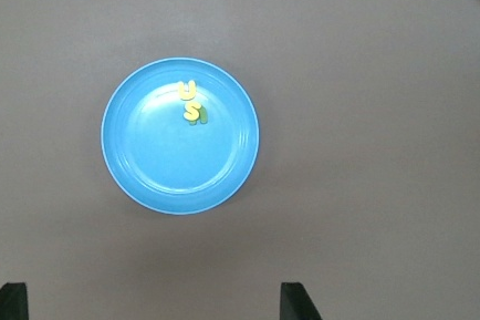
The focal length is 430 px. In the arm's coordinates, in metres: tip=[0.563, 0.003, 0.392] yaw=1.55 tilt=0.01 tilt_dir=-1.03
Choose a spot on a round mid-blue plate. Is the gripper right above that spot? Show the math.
Round mid-blue plate: at (180, 138)
Where the gripper would land: (177, 149)
Error right in the image ≈ 0.005 m
Error up in the image ≈ 0.014 m
Image right, in the arm's axes = (cos(yaw), sin(yaw)) = (cos(1.55), sin(1.55)) = (0.021, 1.000)
Image up, in the arm's axes = (-sin(yaw), cos(yaw)) = (-1.000, 0.021)
Move = error right × image right + error up × image up = 0.005 × (0.021, 1.000) + 0.014 × (-1.000, 0.021) = (-0.014, 0.005) m
Target = tip + move = (0.563, 0.003) + (-0.014, 0.005) = (0.549, 0.008) m
Length of the move = √((-0.014)² + 0.005²) = 0.015 m
Lined up (within 0.02 m)? 0.015 < 0.02, so yes
